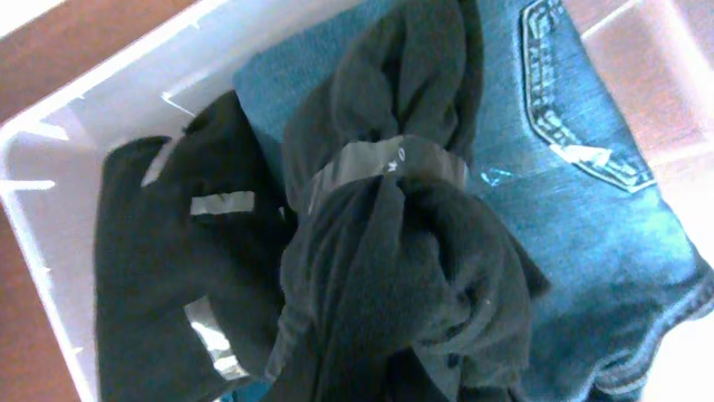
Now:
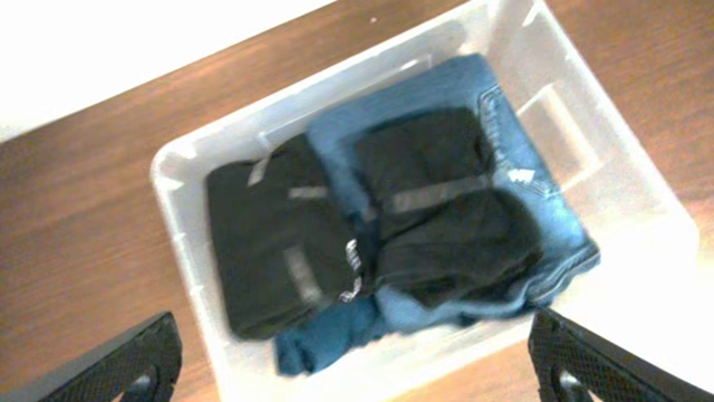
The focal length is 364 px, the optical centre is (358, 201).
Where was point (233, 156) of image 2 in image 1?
[142, 129]
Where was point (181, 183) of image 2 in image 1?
[50, 181]
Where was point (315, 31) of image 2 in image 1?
out of view
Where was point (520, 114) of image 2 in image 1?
[592, 38]
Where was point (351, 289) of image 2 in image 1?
hidden
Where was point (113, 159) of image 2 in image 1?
hidden
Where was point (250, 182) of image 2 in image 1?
[144, 182]
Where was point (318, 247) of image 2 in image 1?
[236, 302]
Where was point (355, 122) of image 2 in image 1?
[305, 70]
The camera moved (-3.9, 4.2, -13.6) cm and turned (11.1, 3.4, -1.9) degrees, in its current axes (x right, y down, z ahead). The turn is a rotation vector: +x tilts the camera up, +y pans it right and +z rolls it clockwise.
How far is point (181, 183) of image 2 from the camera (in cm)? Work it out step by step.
In image 1: (50, 181)
Lens distortion: small
With the camera's turn undone = (50, 181) rotated by (-11.1, -3.4, 1.9) degrees = (9, 241)
Parallax in x = 9 - 181 = -172 px
Pixels from centre = 9 - 358 = -349 px
Depth = (focal length * move right - pixels from centre * move ahead) / parallax = (364 * (-3.9) - (-349) * (-13.6)) / (-172) = (-1419.6 - 4746.4) / (-172) = -6166 / (-172) = 35.8 cm
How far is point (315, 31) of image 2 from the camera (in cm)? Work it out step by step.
In image 1: out of view, so can't triangulate
Estimated depth ~ 50.2 cm
